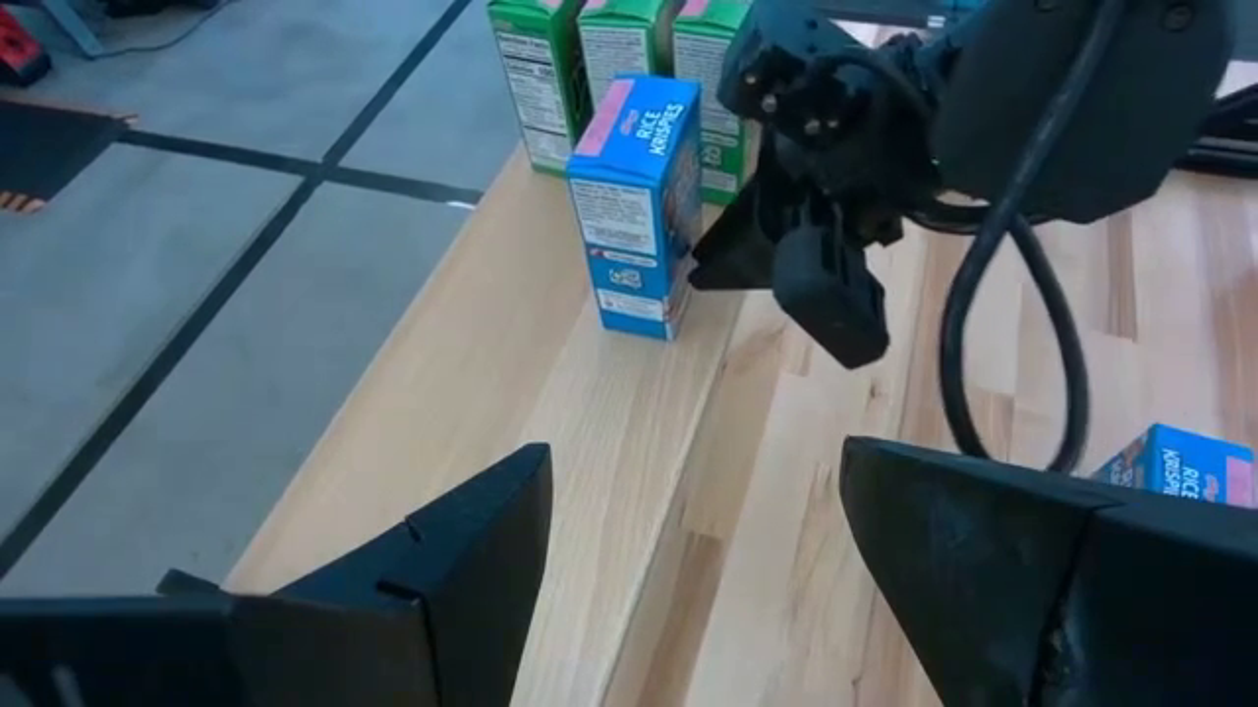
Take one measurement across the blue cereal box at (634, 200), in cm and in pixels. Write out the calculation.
Physical span ≈ 13.3 cm
Edge pixels: (634, 77), (634, 332)
Apparent span = 332 − 77 = 255 px
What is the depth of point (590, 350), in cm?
36.7
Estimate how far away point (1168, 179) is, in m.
0.59
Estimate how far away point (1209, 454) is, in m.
0.33
